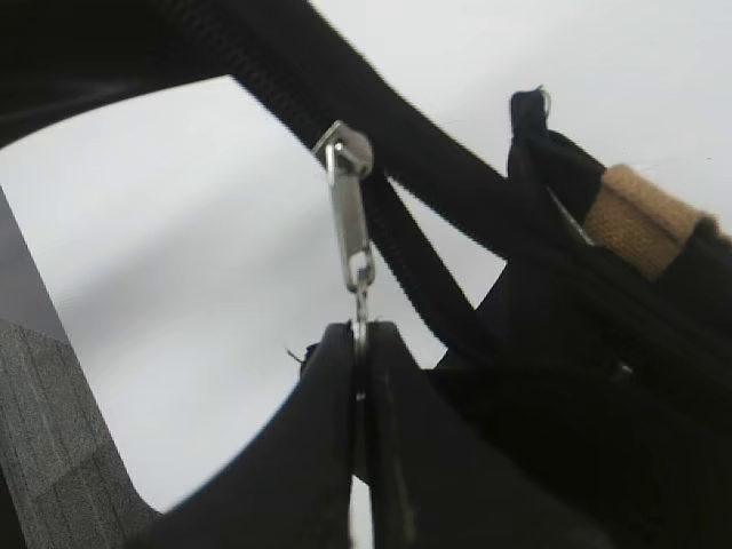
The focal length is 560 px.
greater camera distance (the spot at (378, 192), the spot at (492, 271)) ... The spot at (492, 271)
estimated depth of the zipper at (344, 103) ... 10.6 cm
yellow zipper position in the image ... Yellow zipper not visible
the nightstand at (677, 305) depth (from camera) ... Not in this picture
